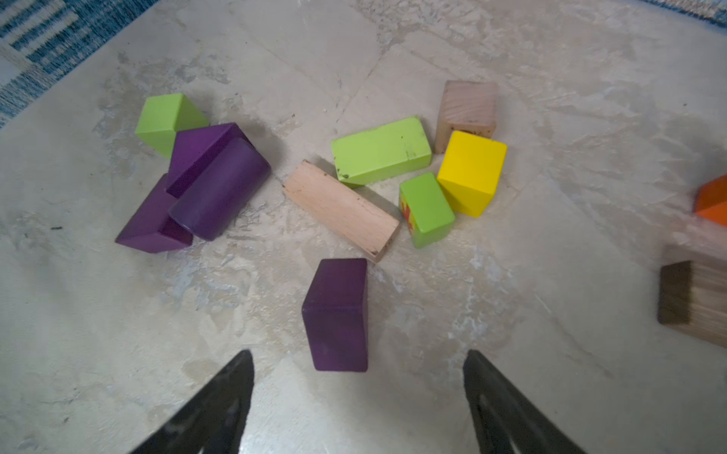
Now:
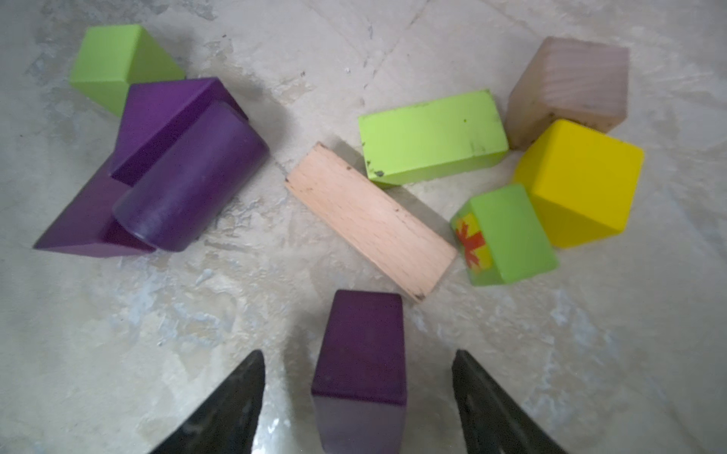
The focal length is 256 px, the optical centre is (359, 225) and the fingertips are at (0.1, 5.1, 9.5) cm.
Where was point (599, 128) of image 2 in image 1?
[482, 134]
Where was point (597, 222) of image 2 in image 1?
[479, 191]
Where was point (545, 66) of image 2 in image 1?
[445, 98]
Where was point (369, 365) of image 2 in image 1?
[339, 293]
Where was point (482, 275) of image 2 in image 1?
[415, 235]
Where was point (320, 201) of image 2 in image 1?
[306, 198]
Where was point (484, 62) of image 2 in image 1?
[420, 97]
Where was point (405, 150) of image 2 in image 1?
[363, 159]
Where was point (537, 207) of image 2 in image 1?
[442, 186]
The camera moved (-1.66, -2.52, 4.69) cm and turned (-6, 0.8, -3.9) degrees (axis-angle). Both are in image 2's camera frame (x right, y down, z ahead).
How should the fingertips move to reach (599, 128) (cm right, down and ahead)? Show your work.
Match in image 1: (482, 134)
Lens distortion: small
Corrected for the turn = (482, 134) rotated by (6, -0.8, 3.9) degrees = (490, 112)
Disparity in x = 490 - 599 = -109 px
Pixels from centre = 490 - 359 = 131 px
Depth = (focal length * move right - pixels from centre * move ahead) / disparity = (256 * (-1.66) - 131 * 4.69) / (-109) = (-424.96 - 614.39) / (-109) = -1039.35 / (-109) = 9.5 cm
Right of the camera ≈ 9.0 cm
Down from the camera ≈ -3.4 cm
Offset = (right, down, depth) - fingertips = (9.0, -3.4, 9.5) - (0.1, 5.1, 9.5) = (8.9, -8.5, 0.0) cm
Is that point where the fingertips would close? no
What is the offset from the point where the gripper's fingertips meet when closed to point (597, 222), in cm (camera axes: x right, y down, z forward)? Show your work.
Match in image 1: (479, 191)
Lens distortion: small
Corrected for the turn = (479, 191) rotated by (6, -0.8, 3.9) degrees = (480, 172)
Disparity in x = 480 - 597 = -117 px
Pixels from centre = 480 - 359 = 121 px
Depth = (focal length * move right - pixels from centre * move ahead) / disparity = (256 * (-1.66) - 121 * 4.69) / (-117) = (-424.96 - 567.49) / (-117) = -992.45 / (-117) = 8.5 cm
Right of the camera = (x - centre x) * depth / focal length = (597 - 359) * 8.5 / 256 = 7.9 cm
Down from the camera = (y - centre y) * depth / focal length = (222 - 225) * 8.5 / 256 = -0.1 cm
Offset = (right, down, depth) - fingertips = (7.9, -0.1, 8.5) - (0.1, 5.1, 9.5) = (7.8, -5.2, -1.0) cm
Is that point where the fingertips would close? no
